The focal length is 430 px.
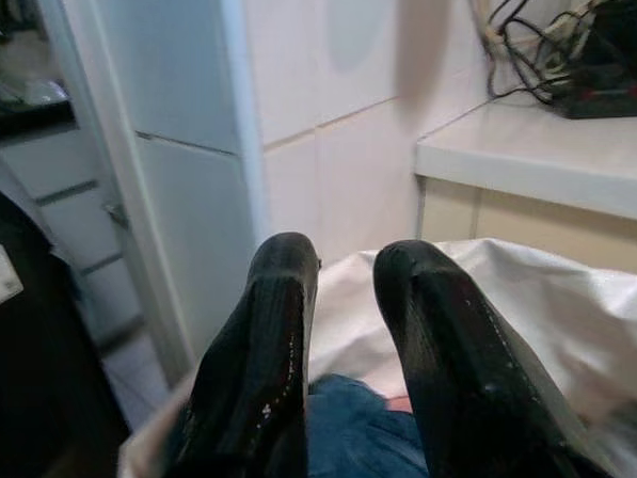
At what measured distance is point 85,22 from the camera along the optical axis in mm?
293

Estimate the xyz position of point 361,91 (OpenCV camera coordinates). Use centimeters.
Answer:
(3.2, -11.3, 32.8)

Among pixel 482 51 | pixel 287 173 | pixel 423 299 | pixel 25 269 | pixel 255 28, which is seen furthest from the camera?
pixel 482 51

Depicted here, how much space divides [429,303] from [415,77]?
0.359m

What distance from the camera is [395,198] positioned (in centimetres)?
42.2

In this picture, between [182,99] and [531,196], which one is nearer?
[182,99]

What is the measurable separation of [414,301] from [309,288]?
20 mm

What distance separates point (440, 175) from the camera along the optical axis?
43.2 centimetres

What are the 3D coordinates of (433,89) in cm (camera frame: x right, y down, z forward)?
(11.3, -14.8, 42.2)

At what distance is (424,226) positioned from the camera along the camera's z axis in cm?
48.9

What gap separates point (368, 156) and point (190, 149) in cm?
14.7

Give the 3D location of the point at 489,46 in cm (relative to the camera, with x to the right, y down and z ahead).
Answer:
(19.7, -22.3, 49.5)

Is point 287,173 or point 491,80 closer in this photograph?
point 287,173

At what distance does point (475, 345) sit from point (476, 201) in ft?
1.318

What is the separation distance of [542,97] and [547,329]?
359 mm

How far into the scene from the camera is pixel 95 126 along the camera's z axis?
34.3 cm

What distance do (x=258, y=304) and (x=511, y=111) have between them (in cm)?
54.7

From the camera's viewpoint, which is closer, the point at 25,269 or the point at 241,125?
the point at 241,125

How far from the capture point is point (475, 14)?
44.4cm

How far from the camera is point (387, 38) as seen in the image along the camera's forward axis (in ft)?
1.102

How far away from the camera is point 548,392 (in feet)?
0.201

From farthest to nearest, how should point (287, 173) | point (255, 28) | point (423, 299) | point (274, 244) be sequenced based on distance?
point (287, 173) → point (255, 28) → point (274, 244) → point (423, 299)

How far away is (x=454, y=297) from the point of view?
0.233 ft
